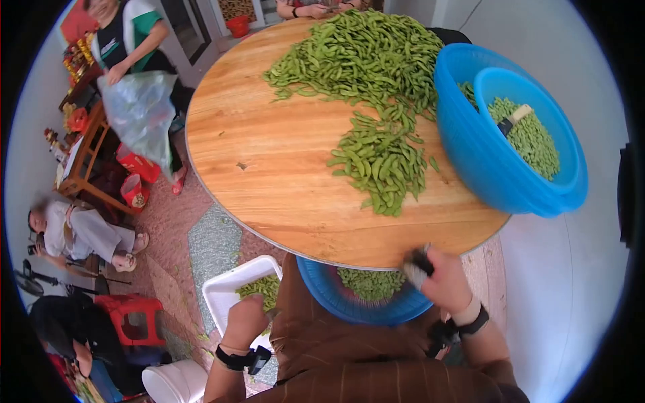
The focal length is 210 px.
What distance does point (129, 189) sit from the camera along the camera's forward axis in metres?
1.143

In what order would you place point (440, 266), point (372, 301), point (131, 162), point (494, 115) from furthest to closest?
point (131, 162)
point (372, 301)
point (494, 115)
point (440, 266)

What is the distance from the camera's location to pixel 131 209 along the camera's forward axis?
126.1 centimetres

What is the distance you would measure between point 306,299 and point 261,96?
549 mm

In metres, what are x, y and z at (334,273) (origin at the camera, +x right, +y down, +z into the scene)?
(0.044, 0.229, 0.583)

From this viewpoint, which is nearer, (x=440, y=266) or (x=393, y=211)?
(x=440, y=266)

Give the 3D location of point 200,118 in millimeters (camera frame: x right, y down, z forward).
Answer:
(-338, -219, 486)

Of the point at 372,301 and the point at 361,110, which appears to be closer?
the point at 361,110

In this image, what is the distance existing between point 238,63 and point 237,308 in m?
0.756

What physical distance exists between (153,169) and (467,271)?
7.779 ft

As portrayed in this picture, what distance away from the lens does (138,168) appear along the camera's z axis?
1.158m

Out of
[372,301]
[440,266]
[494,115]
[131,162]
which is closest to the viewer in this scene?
[440,266]

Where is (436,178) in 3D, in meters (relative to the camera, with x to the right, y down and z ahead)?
(0.237, -0.035, 0.372)

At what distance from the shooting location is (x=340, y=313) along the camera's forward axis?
1.363 feet

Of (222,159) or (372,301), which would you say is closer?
(222,159)

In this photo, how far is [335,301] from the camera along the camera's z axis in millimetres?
450

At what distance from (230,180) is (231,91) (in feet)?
1.035

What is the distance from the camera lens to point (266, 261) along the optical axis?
769 millimetres

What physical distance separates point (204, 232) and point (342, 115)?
1149mm

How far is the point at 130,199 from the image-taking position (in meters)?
1.176

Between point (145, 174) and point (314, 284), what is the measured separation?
1.657 m

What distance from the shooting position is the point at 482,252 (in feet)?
3.327

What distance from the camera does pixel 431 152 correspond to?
0.395m
